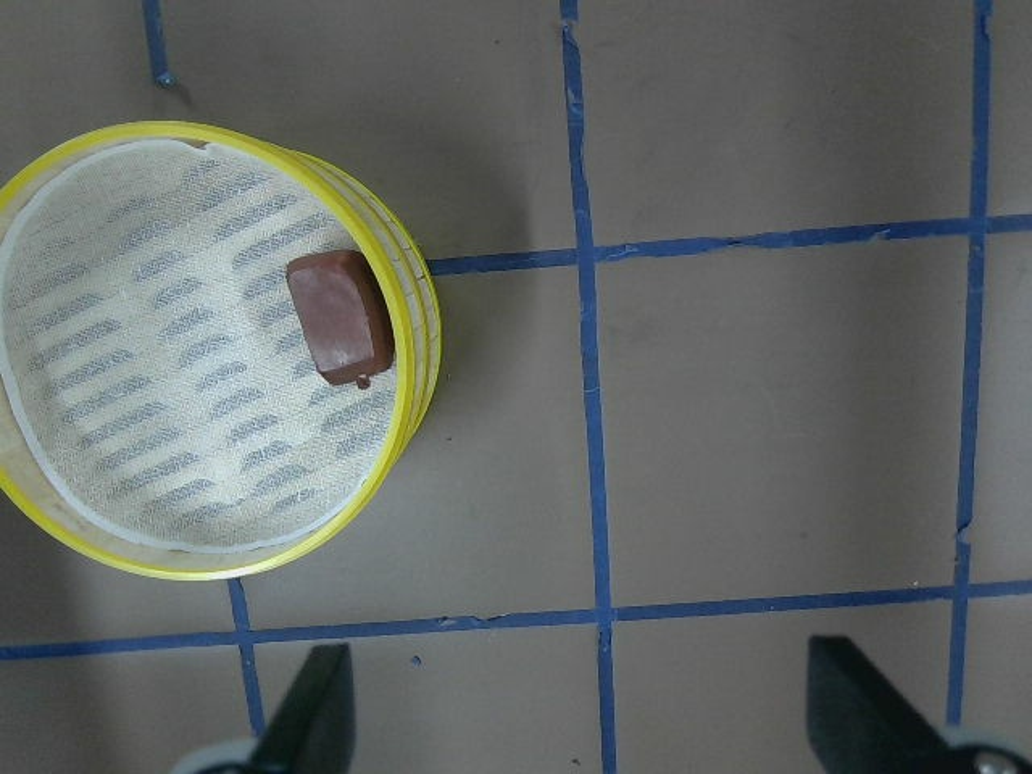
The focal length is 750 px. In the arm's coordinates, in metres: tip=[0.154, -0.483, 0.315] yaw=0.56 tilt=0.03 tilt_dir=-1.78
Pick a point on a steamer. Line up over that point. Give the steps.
Steamer: pixel (413, 347)
Spot straight below the gripper: (548, 413)
Gap right in the picture: about -0.066 m
Gap up in the picture: about 0.052 m
Picture right, in the arm's axes = (cos(yaw), sin(yaw)) = (cos(0.56), sin(0.56)) = (0.847, 0.531)
Picture up, in the arm's axes = (-sin(yaw), cos(yaw)) = (-0.531, 0.847)
Move = gap right * picture right + gap up * picture up = -0.066 * (0.847, 0.531) + 0.052 * (-0.531, 0.847) = (-0.084, 0.009) m
Target = tip + move = (0.154, -0.483) + (-0.084, 0.009) = (0.070, -0.474) m
Length of the move = sqrt((-0.084)^2 + 0.009^2) = 0.084 m
Lined up before the move (within 0.02 m)? 0.084 >= 0.02, so no
